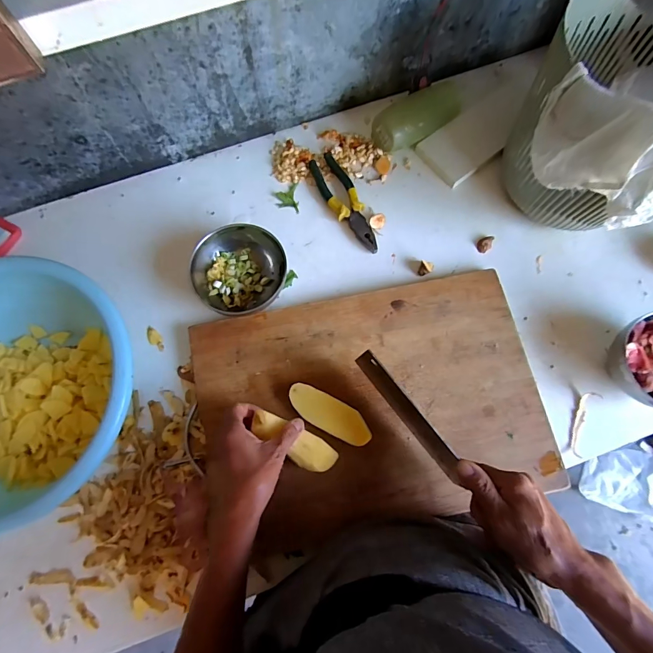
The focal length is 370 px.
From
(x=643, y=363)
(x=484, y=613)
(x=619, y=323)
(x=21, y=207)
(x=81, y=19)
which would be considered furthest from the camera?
(x=21, y=207)

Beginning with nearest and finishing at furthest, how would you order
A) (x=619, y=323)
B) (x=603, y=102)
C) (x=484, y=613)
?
(x=484, y=613), (x=603, y=102), (x=619, y=323)

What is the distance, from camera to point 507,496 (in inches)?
14.62

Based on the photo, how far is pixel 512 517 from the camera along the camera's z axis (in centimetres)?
35.9

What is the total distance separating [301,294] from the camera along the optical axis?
0.60 meters

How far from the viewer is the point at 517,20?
2.180 ft

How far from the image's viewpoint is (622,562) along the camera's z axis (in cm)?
120.1

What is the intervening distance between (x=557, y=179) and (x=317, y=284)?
35.5cm

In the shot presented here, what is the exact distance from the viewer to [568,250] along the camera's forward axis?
2.009ft

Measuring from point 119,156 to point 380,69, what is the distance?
46.4cm

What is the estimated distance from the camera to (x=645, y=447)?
4.302 feet

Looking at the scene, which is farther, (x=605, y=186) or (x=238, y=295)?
(x=238, y=295)

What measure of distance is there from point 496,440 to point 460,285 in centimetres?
23.4

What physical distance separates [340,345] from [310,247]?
0.591 ft

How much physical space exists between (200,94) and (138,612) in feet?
2.43

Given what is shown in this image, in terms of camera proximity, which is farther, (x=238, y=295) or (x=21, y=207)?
(x=21, y=207)

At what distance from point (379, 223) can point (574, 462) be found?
45.5 centimetres

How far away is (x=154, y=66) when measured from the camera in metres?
0.51

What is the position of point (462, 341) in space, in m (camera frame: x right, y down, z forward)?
(0.204, 0.023, 0.558)

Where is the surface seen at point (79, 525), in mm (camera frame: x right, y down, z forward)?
(-344, 276, 502)

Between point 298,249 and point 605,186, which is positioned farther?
point 298,249

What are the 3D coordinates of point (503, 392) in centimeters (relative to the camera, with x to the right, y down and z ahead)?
(25.8, 9.7, 54.2)

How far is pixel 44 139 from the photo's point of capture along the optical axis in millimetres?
539
